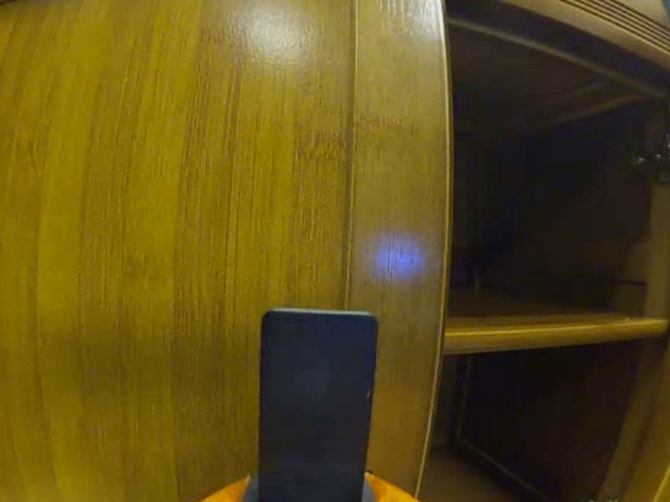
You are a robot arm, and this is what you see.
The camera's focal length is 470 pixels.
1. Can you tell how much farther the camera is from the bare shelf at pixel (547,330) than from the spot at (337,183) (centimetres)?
8.8 cm
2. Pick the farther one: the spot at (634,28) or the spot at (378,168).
the spot at (634,28)
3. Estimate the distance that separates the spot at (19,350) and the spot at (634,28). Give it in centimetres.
46.1 cm
